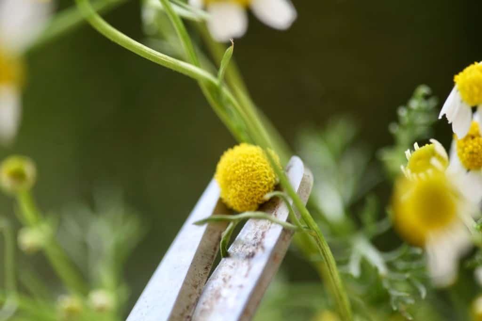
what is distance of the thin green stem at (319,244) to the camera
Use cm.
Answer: about 11 cm
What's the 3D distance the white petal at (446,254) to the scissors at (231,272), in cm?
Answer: about 3 cm
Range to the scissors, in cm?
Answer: about 11 cm
